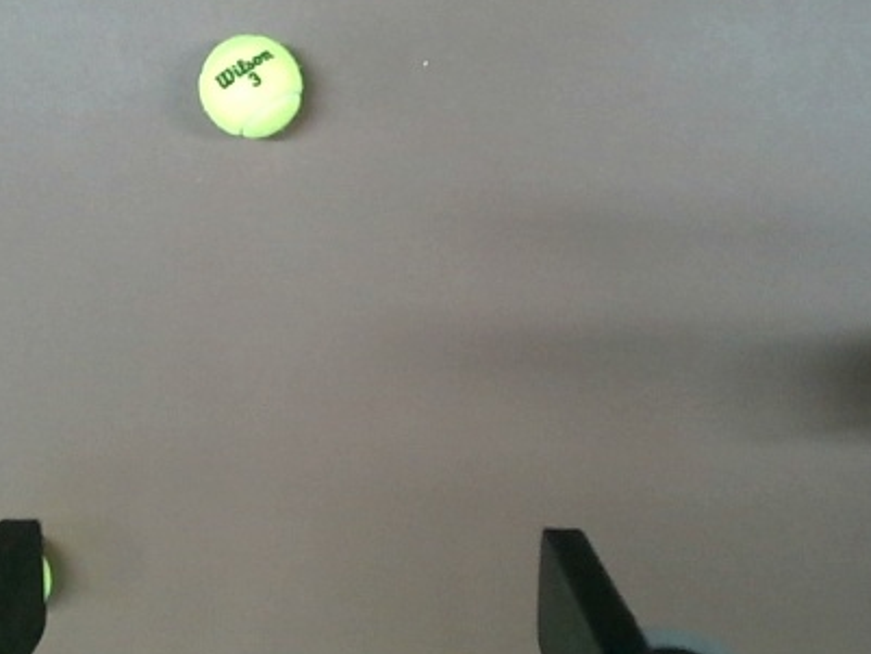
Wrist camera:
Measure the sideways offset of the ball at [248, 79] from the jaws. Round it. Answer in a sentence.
Seen from the wrist camera, the ball at [248, 79] is offset from the fingertips by 5 cm left.
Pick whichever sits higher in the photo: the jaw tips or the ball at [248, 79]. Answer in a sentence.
The ball at [248, 79] is higher in the photo.
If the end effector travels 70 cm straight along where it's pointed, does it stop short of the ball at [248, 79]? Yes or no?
no
